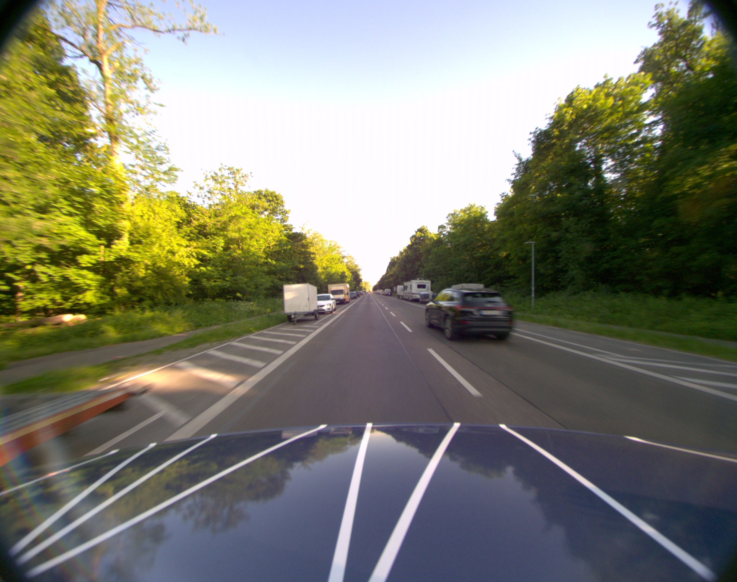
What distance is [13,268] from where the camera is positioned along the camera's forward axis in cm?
1388

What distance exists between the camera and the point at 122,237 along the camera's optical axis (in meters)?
14.4

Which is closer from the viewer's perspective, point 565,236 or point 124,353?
point 124,353

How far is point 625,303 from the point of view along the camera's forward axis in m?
14.9

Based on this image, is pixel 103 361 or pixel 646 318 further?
pixel 646 318

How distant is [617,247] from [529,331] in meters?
21.9

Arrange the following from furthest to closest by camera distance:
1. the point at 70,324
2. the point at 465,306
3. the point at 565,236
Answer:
1. the point at 565,236
2. the point at 70,324
3. the point at 465,306

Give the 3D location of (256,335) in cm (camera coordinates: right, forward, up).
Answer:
(-486, 1113, -178)

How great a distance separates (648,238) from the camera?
16633mm

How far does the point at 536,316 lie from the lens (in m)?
5.34

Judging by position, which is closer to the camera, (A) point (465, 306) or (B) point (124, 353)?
(A) point (465, 306)

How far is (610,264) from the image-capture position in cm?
1758

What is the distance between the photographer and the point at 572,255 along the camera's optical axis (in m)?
18.5

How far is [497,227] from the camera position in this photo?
36.1m

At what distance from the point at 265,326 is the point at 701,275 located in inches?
1024

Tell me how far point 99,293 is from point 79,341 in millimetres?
5890

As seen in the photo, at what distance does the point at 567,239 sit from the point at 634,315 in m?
9.68

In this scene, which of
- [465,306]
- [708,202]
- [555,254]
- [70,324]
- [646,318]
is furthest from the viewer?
[555,254]

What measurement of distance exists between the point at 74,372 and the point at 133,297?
1106cm

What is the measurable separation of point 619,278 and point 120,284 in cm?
3032

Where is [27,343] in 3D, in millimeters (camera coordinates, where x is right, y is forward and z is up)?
(-12829, 9688, -1840)

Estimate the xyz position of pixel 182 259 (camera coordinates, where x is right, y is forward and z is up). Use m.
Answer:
(-13.06, 18.00, 2.42)

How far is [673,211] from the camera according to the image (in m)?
15.8
